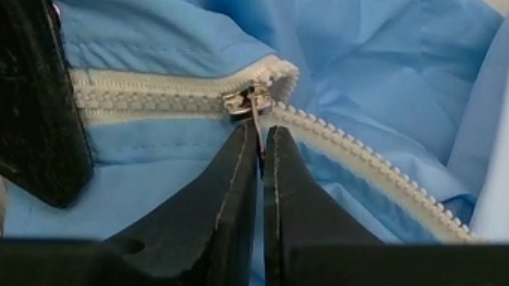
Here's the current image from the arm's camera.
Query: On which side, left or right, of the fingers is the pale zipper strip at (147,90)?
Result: left
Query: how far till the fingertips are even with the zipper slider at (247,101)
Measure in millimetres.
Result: 12 mm
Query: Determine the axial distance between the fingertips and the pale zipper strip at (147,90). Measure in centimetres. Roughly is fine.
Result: 1 cm
